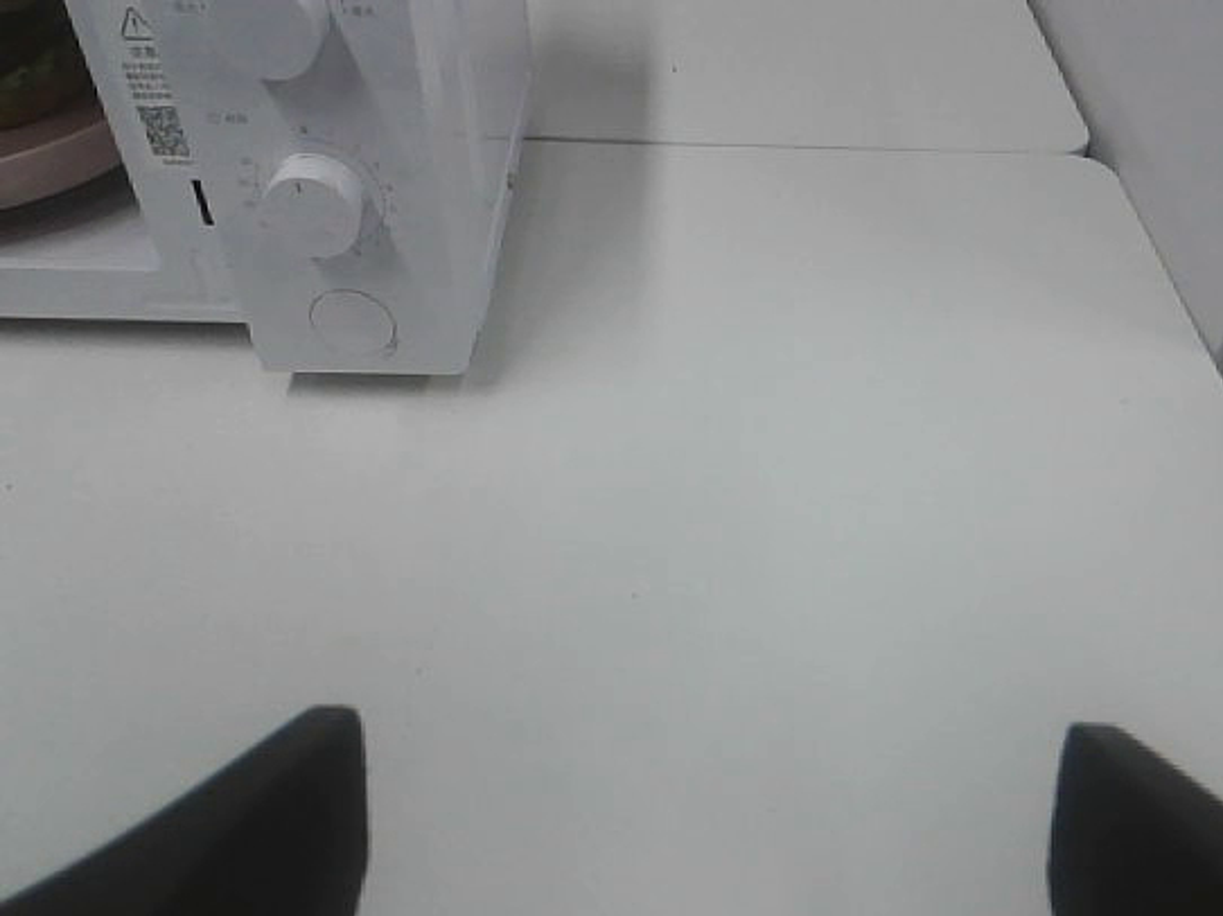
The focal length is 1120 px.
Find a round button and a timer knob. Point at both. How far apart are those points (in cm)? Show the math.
Round button: pixel (274, 39), depth ≈ 38.8 cm
Timer knob: pixel (312, 204), depth ≈ 43.2 cm
Difference across the image ≈ 4.5 cm
Depth difference = 43.2 - 38.8 = 4.4 cm
Straight-line distance = √(difference across the image² + depth difference²) = √(4.5² + 4.4²) = 6.3 cm
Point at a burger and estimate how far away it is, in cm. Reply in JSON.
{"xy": [41, 66], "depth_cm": 54.2}
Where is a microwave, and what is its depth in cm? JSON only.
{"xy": [278, 168], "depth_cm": 43.8}
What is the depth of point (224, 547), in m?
0.459
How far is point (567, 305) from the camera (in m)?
0.577
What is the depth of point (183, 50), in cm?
40.4
